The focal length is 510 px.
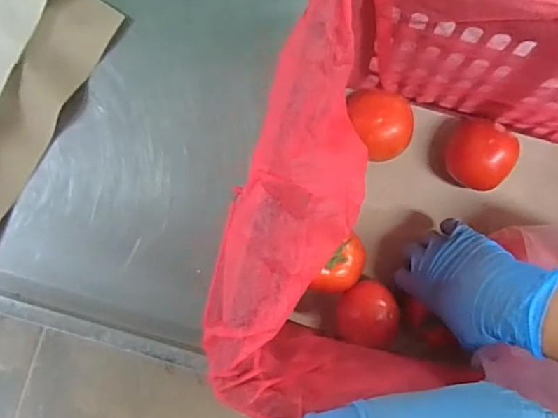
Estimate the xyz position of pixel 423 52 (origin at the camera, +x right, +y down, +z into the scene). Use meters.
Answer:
(0.110, -0.119, 0.382)

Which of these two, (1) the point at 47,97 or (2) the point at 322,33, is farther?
(1) the point at 47,97

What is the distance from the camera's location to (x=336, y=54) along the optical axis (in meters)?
0.31

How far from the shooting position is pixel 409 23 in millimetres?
351

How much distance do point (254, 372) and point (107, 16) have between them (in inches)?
16.95

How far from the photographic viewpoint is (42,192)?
0.55 m

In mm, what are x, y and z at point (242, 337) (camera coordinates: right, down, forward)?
(-21, 75, 298)

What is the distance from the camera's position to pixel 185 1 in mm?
552

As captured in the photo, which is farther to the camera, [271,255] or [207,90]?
[207,90]

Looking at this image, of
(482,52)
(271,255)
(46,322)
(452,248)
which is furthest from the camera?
(46,322)

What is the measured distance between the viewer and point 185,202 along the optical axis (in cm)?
54.4

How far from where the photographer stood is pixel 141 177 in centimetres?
54.9

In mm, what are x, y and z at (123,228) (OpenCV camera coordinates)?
(-162, 20, 543)

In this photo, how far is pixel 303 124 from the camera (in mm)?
305

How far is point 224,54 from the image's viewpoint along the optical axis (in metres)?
0.54

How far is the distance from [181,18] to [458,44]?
0.32m

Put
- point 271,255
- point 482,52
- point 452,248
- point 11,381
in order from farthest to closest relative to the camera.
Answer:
1. point 11,381
2. point 452,248
3. point 482,52
4. point 271,255

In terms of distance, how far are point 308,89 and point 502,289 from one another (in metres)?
0.19

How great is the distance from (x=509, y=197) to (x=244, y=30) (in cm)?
32.2

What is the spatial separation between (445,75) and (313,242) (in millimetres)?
197

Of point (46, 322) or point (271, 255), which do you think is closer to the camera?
point (271, 255)

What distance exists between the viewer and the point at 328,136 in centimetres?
32.1

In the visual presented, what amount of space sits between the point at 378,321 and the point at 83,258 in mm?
312
